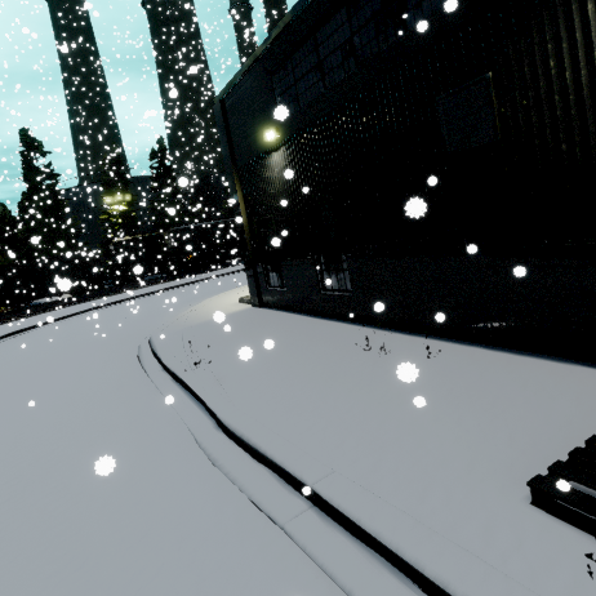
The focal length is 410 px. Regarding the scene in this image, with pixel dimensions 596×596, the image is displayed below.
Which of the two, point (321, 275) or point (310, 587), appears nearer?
point (310, 587)

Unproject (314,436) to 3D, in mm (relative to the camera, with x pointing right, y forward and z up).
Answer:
(182, 5428, -1727)

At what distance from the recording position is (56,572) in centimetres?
418

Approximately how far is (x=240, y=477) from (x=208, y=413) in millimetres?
2231

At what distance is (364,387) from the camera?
6.68 m

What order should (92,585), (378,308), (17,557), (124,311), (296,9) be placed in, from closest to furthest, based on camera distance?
(92,585)
(17,557)
(378,308)
(296,9)
(124,311)

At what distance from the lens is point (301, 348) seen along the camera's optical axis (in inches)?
367

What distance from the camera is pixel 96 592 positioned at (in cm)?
385

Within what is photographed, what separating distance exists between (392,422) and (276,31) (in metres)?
9.97

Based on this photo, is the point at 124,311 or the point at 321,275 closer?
the point at 321,275

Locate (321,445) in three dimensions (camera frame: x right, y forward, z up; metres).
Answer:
(0.27, 5.19, -1.75)

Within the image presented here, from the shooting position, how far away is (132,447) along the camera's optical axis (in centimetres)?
659

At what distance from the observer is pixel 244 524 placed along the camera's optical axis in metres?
4.45

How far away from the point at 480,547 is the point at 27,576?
4.23 m

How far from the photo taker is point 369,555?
372cm

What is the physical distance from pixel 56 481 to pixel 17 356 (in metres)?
12.5

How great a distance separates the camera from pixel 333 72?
30.4 feet

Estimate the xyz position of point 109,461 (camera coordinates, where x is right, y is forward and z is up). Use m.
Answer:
(-1.60, 3.50, -1.36)

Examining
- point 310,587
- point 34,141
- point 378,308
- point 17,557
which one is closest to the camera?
point 310,587

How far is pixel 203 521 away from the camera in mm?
4578

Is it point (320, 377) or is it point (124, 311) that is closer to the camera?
point (320, 377)

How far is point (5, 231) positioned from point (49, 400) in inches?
1592

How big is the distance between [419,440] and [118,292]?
1438 inches
